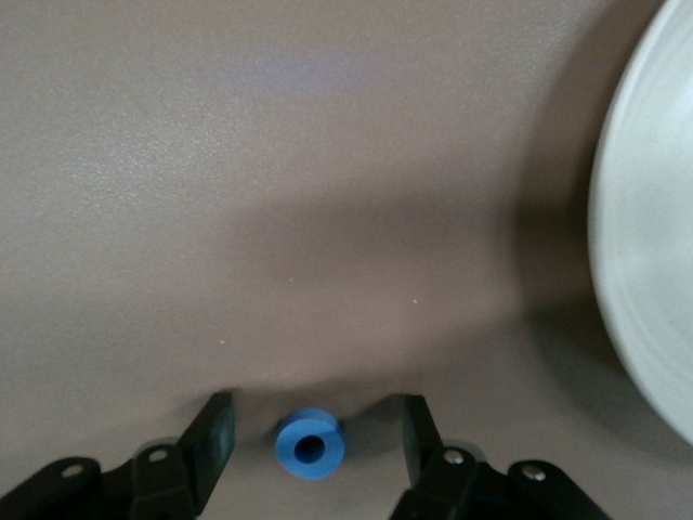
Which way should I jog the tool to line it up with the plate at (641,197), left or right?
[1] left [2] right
2
